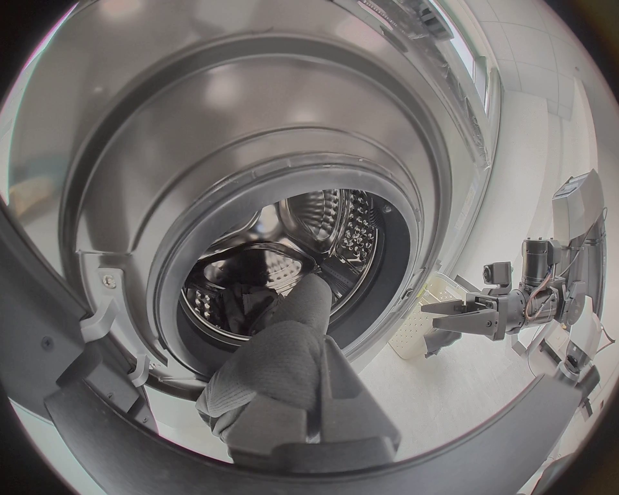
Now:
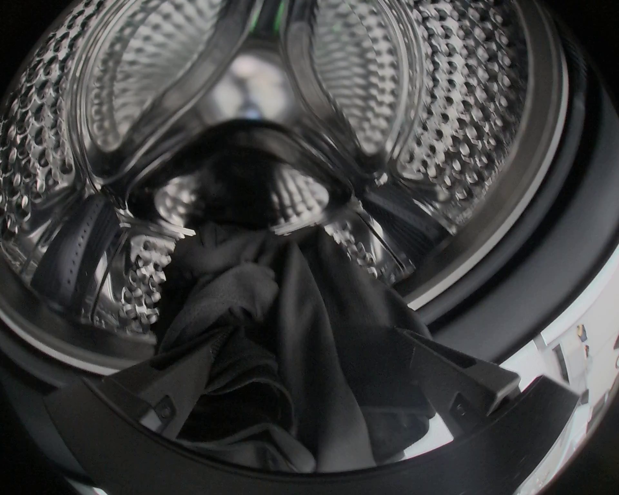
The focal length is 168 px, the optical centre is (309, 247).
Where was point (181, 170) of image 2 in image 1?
[226, 257]
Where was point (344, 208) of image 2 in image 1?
[310, 272]
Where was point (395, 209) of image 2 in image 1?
[334, 273]
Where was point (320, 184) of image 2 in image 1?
[297, 261]
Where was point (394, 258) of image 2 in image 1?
[337, 297]
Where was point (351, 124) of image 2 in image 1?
[310, 230]
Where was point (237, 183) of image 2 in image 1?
[253, 263]
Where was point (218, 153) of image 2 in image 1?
[246, 251]
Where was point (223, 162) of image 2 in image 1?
[248, 254]
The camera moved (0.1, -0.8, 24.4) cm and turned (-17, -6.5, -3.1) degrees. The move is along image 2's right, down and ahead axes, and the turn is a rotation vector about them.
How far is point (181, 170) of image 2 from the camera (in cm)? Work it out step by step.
Same point in image 1: (226, 257)
Lens distortion: too large to triangulate
Depth ≈ 17.4 cm
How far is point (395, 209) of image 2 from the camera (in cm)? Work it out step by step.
Same point in image 1: (334, 273)
Lens distortion: too large to triangulate
Depth ≈ 22.1 cm
